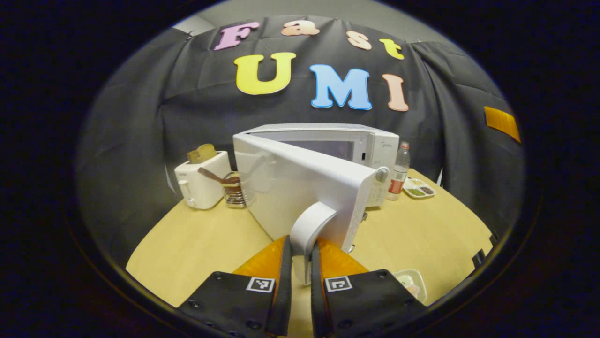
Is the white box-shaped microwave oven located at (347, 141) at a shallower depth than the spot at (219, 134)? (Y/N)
Y

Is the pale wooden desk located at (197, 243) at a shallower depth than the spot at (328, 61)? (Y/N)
Y

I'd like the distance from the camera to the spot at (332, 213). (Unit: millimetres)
119 millimetres

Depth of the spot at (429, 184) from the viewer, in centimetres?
56.1 centimetres

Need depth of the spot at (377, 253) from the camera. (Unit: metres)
0.279 metres

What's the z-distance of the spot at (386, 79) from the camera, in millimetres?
695 millimetres

